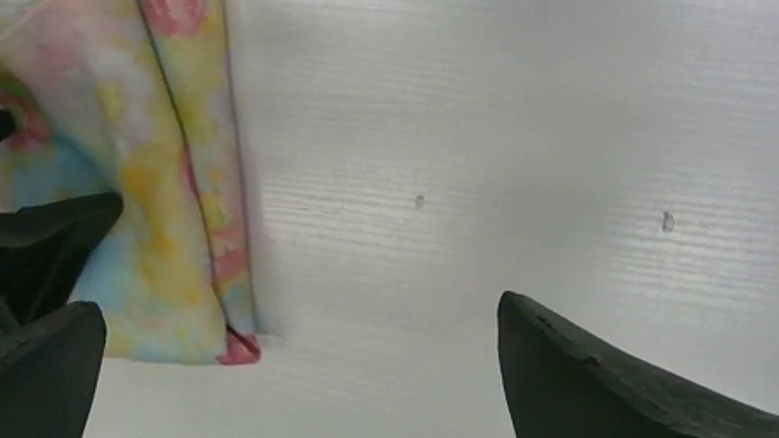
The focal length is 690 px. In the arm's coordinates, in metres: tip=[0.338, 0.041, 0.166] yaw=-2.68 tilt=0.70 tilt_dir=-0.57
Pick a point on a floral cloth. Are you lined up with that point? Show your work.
Floral cloth: pixel (113, 85)
Going straight down, the gripper lands at: (447, 183)
Gap right in the picture ~ -0.136 m
Gap up in the picture ~ 0.037 m
Picture right, in the arm's axes = (cos(yaw), sin(yaw)) = (cos(-2.68), sin(-2.68)) = (-0.895, -0.445)
Picture up, in the arm's axes = (-sin(yaw), cos(yaw)) = (0.445, -0.895)
Move = gap right * picture right + gap up * picture up = -0.136 * (-0.895, -0.445) + 0.037 * (0.445, -0.895) = (0.138, 0.027) m
New position = tip + move = (0.338, 0.041) + (0.138, 0.027) = (0.476, 0.068) m
Length of the move = sqrt(0.138**2 + 0.027**2) = 0.141 m
Lined up (within 0.02 m)? 0.141 >= 0.02, so no
